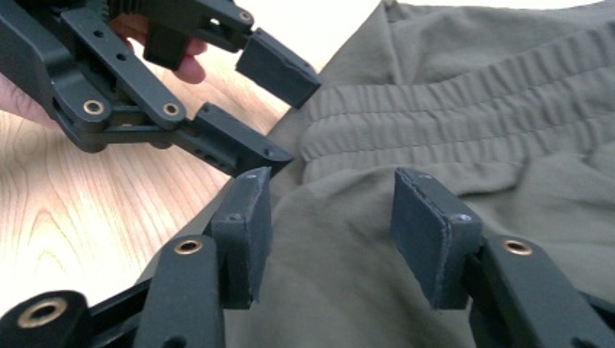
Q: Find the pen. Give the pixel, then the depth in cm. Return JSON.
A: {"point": null, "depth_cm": null}
Q: Locate the waistband and estimate the distance from the camera (cm). Return JSON.
A: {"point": [464, 109], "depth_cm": 13}
